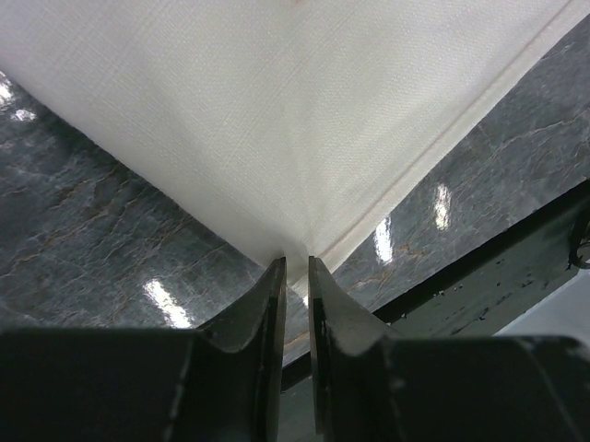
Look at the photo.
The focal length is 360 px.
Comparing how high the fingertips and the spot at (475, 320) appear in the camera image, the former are higher.
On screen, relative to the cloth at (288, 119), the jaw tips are lower.
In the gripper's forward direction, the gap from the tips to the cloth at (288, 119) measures 2.9cm.
